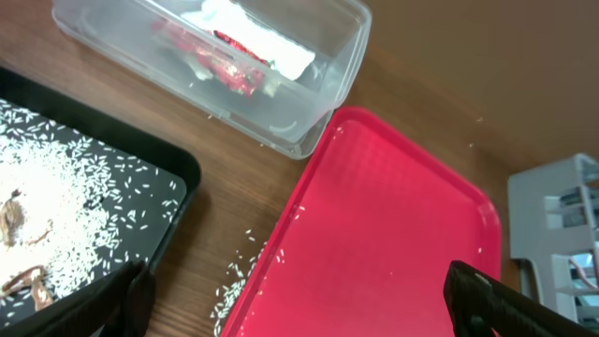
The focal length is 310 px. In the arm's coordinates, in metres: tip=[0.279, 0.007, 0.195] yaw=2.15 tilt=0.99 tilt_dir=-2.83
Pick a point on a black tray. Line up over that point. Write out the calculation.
Black tray: at (23, 93)
Going straight down, the gripper lands at: (206, 307)
Gap right in the picture ≈ -0.183 m
Gap up in the picture ≈ 0.162 m
Picture right, in the arm's axes = (cos(yaw), sin(yaw)) = (cos(2.15), sin(2.15)) = (-0.547, 0.837)
Picture up, in the arm's axes = (-sin(yaw), cos(yaw)) = (-0.837, -0.547)
Move = gap right · picture right + gap up · picture up = -0.183 · (-0.547, 0.837) + 0.162 · (-0.837, -0.547) = (-0.035, -0.242) m
Target = tip + move = (0.279, 0.007) + (-0.035, -0.242) = (0.244, -0.235) m
Length of the move = √((-0.035)² + (-0.242)²) = 0.245 m
Lined up to begin with (within 0.02 m)? 0.245 ≥ 0.02, so no
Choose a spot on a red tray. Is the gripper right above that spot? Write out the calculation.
Red tray: at (386, 216)
Going straight down, the gripper lands at: (206, 307)
Gap right in the picture ≈ 0.206 m
Gap up in the picture ≈ 0.112 m
Picture right, in the arm's axes = (cos(yaw), sin(yaw)) = (cos(2.15), sin(2.15)) = (-0.547, 0.837)
Picture up, in the arm's axes = (-sin(yaw), cos(yaw)) = (-0.837, -0.547)
Move = gap right · picture right + gap up · picture up = 0.206 · (-0.547, 0.837) + 0.112 · (-0.837, -0.547) = (-0.206, 0.111) m
Target = tip + move = (0.279, 0.007) + (-0.206, 0.111) = (0.073, 0.118) m
Length of the move = √((-0.206)² + 0.111²) = 0.234 m
Lined up (within 0.02 m)? 0.234 ≥ 0.02, so no
